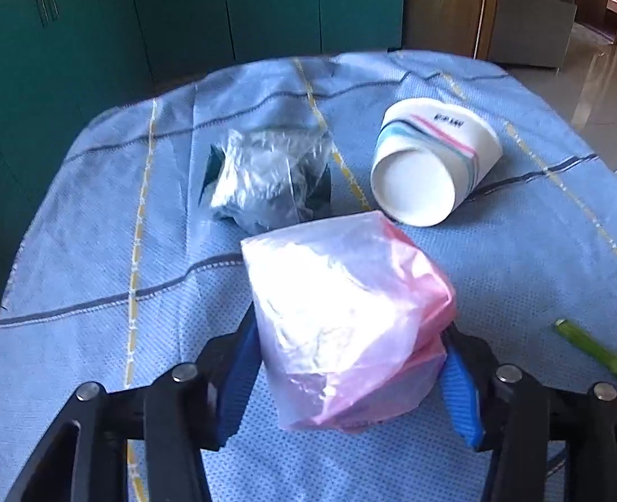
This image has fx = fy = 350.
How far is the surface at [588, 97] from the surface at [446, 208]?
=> 2065 millimetres
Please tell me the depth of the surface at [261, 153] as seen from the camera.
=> 166 millimetres
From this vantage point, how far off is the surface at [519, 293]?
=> 163 millimetres
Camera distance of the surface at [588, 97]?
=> 1331 millimetres
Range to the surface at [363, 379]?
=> 83 millimetres
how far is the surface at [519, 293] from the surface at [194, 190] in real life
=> 223 millimetres
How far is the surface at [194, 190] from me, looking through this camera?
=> 239 millimetres
